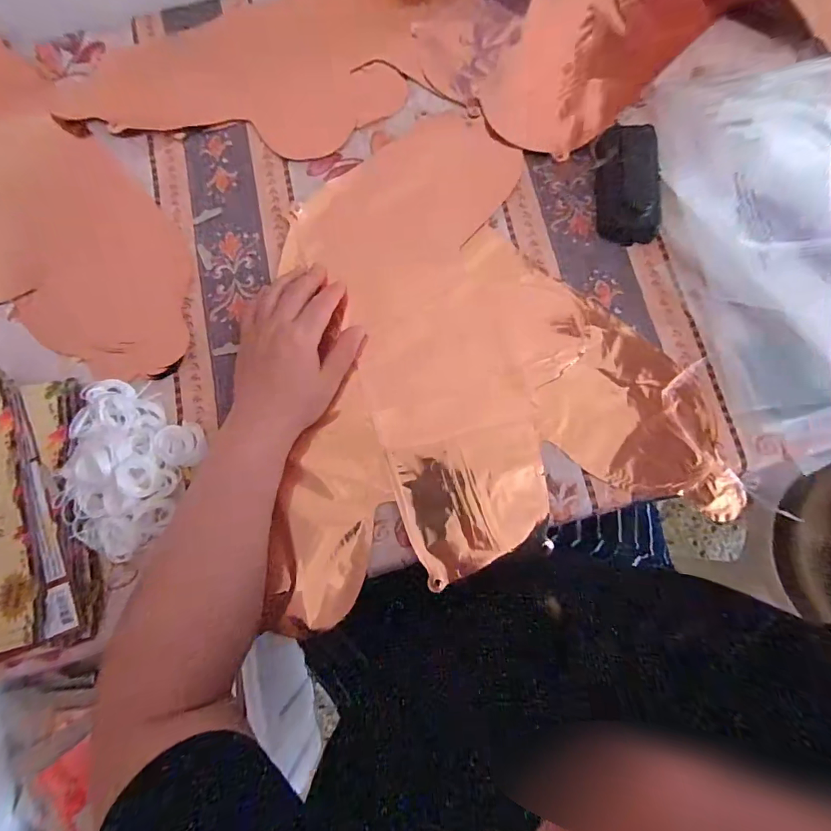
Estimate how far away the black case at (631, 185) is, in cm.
38.7
